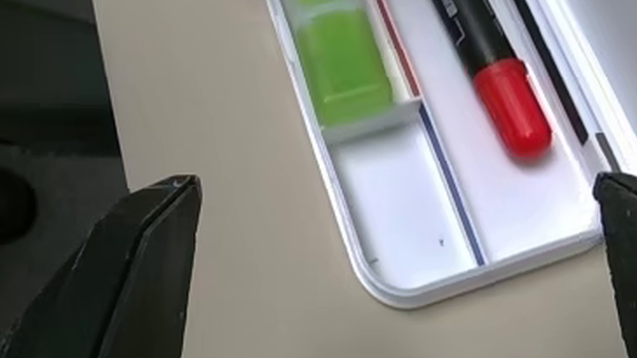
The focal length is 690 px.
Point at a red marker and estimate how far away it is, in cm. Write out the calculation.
Location: (501, 82)
Edges: (444, 23), (488, 1)
Apparent size = √((488 − 444)² + (23 − 1)²) = 49 px
True size ≈ 1.7 cm
Depth = focal length × true size ÷ apparent size = 690 × 1.7 ÷ 49 = 23.9 cm
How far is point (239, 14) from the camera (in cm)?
26.0
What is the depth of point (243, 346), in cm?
21.6
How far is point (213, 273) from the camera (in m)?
0.225
